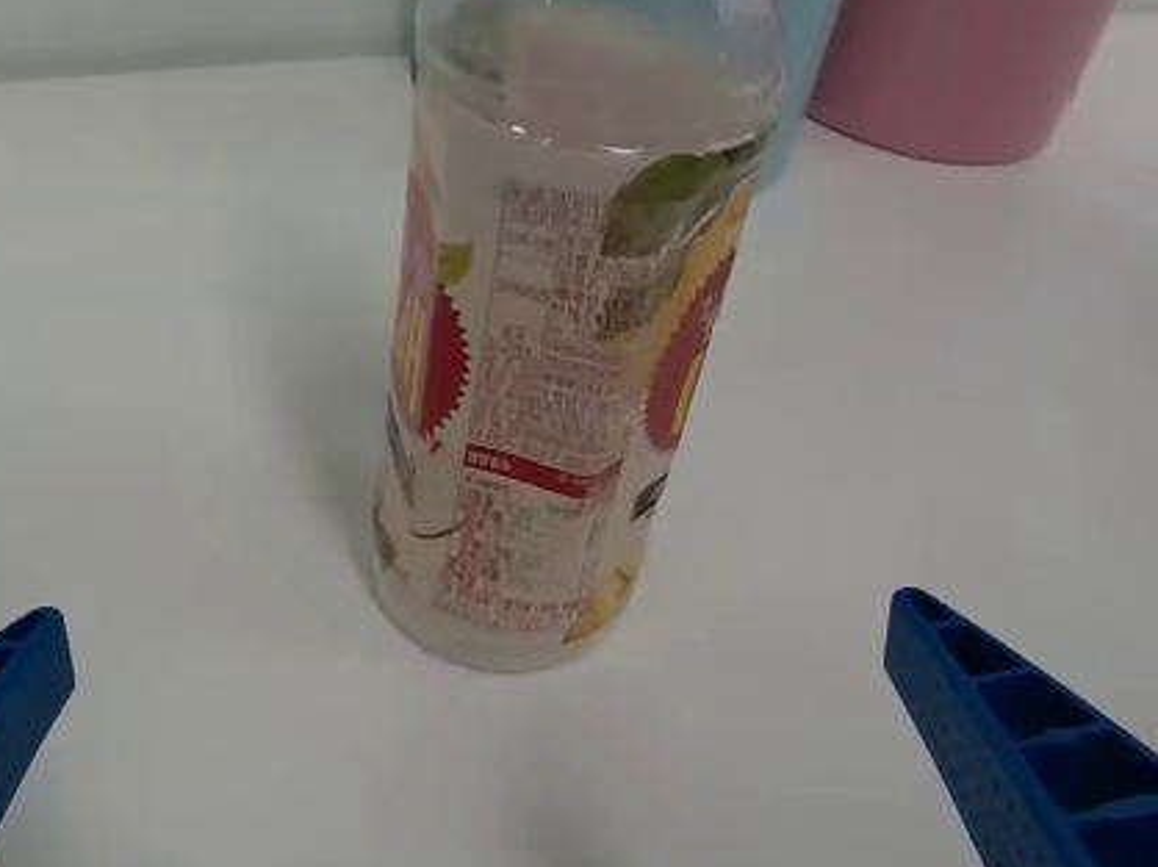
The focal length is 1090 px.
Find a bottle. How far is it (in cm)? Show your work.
Location: (572, 234)
Edge pixels: (411, 140), (758, 171)
Span in pixels = √((758 - 411)² + (171 - 140)²) = 348 px
Actual span ≈ 6.3 cm
Depth = focal length · actual span / span in pixels = 1090 · 6.3 / 348 = 19.7 cm
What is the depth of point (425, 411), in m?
0.22
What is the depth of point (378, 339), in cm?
34.8
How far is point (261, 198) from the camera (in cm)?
40.7
